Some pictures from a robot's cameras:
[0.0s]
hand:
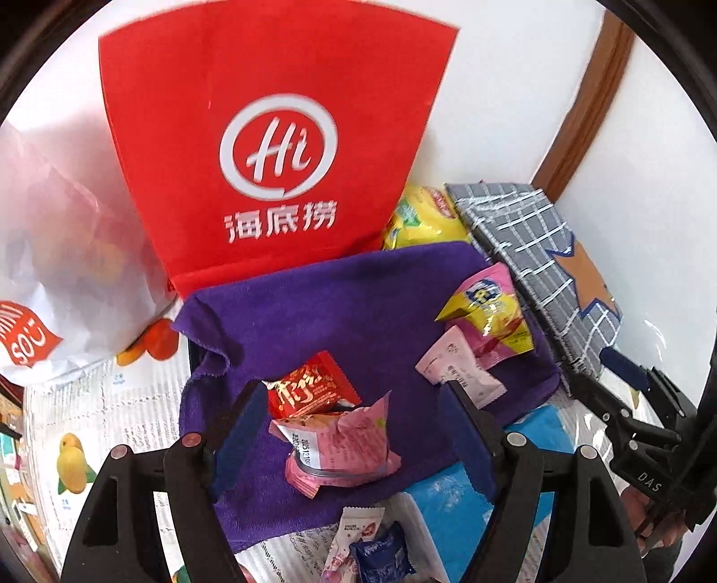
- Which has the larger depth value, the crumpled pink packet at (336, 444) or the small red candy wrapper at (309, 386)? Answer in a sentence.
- The small red candy wrapper is the farther one.
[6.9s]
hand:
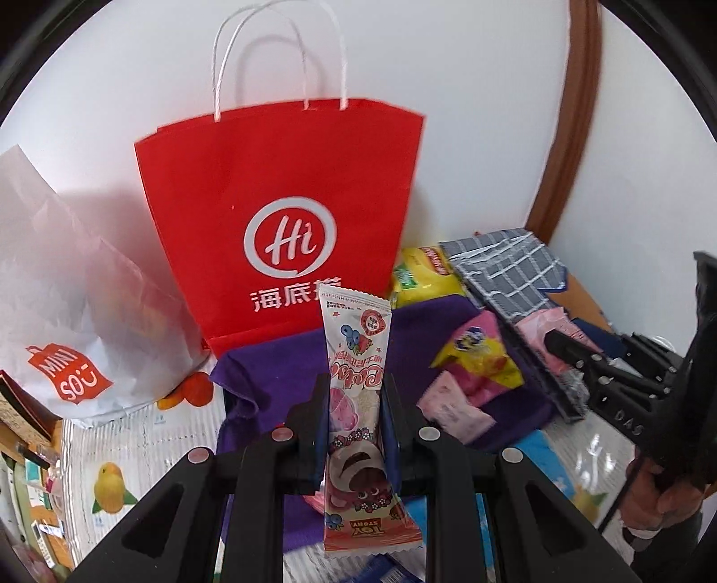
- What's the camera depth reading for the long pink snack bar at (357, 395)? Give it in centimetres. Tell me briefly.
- Maybe 10.4 cm.
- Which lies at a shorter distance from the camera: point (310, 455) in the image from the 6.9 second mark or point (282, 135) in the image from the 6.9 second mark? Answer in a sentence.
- Point (310, 455) in the image from the 6.9 second mark is nearer the lens.
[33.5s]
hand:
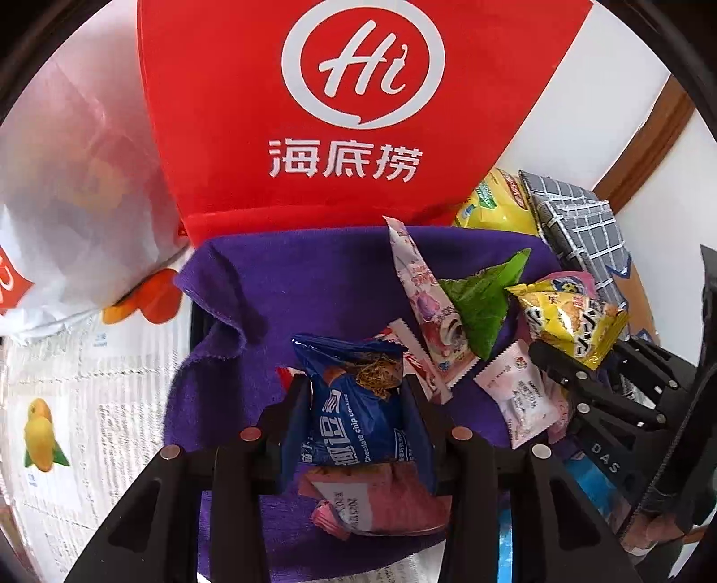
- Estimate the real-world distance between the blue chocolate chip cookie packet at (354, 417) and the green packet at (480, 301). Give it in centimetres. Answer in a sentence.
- They're about 12.1 cm apart.
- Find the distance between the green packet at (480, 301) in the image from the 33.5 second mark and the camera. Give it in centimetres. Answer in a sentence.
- That's 17.2 cm.
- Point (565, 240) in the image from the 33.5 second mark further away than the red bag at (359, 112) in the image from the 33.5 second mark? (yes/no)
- Yes
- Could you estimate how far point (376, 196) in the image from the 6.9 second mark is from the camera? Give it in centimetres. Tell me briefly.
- Roughly 22.9 cm from the viewpoint.
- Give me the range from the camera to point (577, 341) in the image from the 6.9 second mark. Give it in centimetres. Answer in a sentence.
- I'd estimate 14.1 cm.
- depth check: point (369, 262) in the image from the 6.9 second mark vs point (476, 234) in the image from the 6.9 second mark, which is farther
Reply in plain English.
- Point (476, 234) in the image from the 6.9 second mark, I'd say.
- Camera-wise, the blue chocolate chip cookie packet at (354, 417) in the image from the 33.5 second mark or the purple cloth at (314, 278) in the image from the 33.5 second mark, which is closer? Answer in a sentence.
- The blue chocolate chip cookie packet is closer to the camera.
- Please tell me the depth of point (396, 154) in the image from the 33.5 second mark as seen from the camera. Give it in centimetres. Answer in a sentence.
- Point (396, 154) in the image from the 33.5 second mark sits about 15.0 cm away.
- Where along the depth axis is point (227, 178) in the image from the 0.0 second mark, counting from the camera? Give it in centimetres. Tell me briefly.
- Close to 16.2 cm.
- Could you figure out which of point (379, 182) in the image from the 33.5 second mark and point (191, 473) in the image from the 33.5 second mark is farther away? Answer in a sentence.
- The more distant is point (379, 182) in the image from the 33.5 second mark.
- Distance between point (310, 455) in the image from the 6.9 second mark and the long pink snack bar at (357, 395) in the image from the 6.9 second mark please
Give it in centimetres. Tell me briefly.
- About 3.6 cm.
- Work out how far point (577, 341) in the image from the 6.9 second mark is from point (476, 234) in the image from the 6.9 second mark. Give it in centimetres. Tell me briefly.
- approx 41.3 cm
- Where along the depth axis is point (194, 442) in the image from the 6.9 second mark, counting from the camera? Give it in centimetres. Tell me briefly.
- Roughly 23.6 cm from the viewpoint.
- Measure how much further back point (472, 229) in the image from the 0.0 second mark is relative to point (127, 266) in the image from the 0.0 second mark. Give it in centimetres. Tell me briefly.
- 14.2 cm, approximately.
